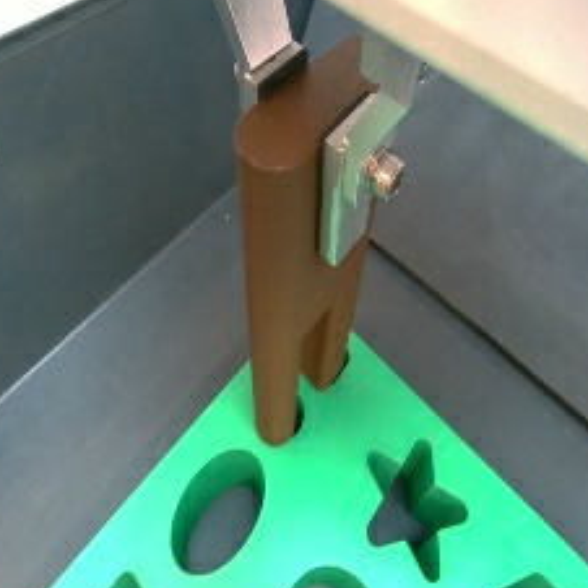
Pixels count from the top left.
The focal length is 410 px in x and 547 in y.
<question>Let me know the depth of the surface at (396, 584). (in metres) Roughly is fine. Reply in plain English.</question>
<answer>The surface at (396, 584) is at a depth of 0.21 metres.</answer>
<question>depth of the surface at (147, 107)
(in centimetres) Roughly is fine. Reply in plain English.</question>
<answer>The surface at (147, 107) appears at a camera distance of 31 centimetres.</answer>
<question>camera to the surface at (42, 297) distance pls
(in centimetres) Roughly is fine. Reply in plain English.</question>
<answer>The distance from the camera to the surface at (42, 297) is 29 centimetres.</answer>
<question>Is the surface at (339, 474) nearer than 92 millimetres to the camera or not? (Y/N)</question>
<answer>N</answer>
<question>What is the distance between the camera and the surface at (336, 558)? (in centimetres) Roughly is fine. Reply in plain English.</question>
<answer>The depth of the surface at (336, 558) is 21 centimetres.</answer>
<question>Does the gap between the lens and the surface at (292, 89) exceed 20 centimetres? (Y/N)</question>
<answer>N</answer>
